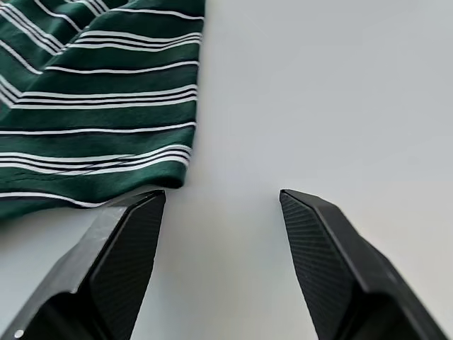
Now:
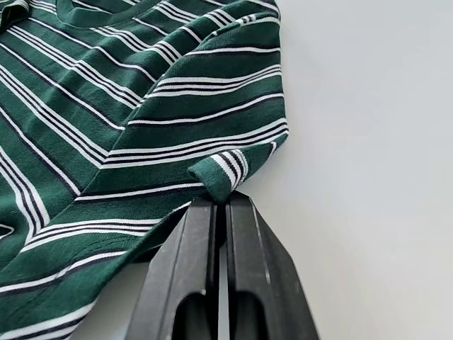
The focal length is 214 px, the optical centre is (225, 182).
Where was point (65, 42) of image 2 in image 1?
out of view
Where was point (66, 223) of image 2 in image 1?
out of view
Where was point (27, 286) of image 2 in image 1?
out of view
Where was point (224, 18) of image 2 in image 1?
out of view
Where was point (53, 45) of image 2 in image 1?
out of view
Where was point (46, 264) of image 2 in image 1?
out of view
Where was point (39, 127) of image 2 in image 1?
out of view
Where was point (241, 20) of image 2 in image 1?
out of view
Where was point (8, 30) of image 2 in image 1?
out of view
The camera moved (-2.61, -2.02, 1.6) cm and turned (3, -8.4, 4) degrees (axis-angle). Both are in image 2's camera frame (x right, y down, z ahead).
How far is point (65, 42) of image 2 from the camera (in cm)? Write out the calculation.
Match in image 1: out of view, so can't triangulate
Estimated depth ≈ 16.5 cm
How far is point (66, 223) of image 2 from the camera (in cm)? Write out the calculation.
Match in image 1: out of view, so can't triangulate
Estimated depth ≈ 9.7 cm
